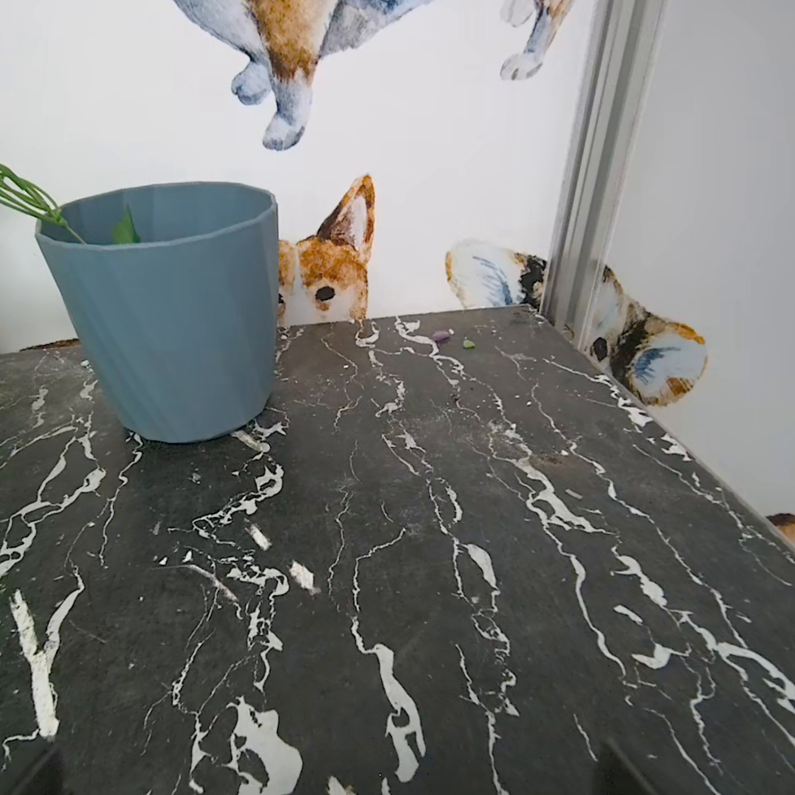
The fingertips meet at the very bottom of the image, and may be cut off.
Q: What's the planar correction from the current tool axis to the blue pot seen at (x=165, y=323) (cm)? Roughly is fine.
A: 9 centimetres left and 2 centimetres up.
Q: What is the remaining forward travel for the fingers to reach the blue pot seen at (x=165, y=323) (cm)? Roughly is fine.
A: About 22 centimetres.
